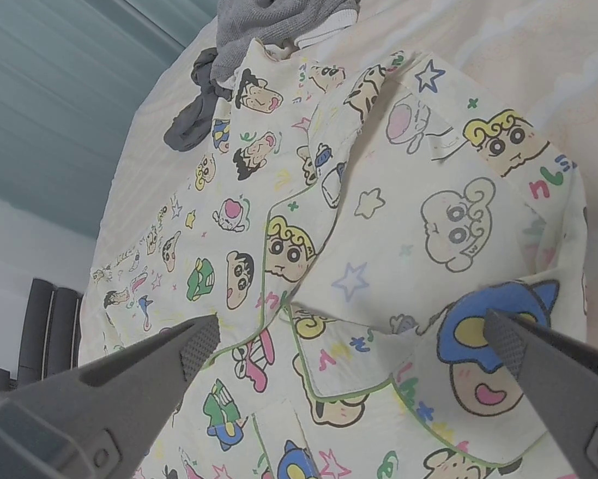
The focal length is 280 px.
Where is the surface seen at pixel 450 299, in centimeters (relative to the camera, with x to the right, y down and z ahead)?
(6.9, 3.0, 12.0)

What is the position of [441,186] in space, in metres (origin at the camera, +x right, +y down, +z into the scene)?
(0.079, -0.027, 0.142)

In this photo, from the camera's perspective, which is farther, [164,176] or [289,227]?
[164,176]

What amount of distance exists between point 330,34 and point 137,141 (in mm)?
799

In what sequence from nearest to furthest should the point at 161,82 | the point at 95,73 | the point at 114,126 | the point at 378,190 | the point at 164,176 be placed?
the point at 378,190
the point at 164,176
the point at 161,82
the point at 95,73
the point at 114,126

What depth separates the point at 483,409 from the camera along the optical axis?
0.276 feet

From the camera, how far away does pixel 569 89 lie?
9.8 cm

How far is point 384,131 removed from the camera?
0.18 meters

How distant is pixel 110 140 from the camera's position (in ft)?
5.03

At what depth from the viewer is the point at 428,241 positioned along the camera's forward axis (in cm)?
13.8

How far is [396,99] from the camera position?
0.18 metres

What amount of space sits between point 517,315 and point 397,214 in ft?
0.30

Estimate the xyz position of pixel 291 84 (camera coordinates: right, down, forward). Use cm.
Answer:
(-1.1, -16.1, 27.0)

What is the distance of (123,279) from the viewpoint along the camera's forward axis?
456 millimetres

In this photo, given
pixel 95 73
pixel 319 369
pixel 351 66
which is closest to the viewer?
pixel 319 369

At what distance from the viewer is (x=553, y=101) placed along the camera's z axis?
105 mm

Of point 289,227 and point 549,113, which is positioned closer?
point 549,113

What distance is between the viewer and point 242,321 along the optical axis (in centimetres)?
22.1

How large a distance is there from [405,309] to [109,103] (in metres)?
1.83

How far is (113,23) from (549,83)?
1.69 meters

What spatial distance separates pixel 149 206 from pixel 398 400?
505mm

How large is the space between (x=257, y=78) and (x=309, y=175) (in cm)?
13.3

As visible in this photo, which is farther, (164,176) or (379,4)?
(164,176)
